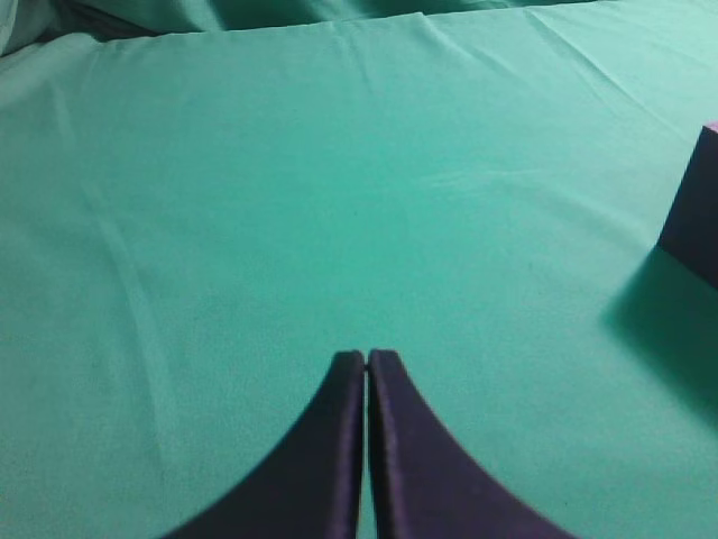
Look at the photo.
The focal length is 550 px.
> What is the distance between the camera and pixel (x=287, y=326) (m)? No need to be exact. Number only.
0.30
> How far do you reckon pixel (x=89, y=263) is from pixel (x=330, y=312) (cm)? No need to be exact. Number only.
16
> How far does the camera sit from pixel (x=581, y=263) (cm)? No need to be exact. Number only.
32
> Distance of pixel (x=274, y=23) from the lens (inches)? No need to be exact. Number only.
25
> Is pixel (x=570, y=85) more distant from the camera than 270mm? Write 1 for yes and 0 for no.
1
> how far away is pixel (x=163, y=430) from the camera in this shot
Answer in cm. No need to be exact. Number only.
26
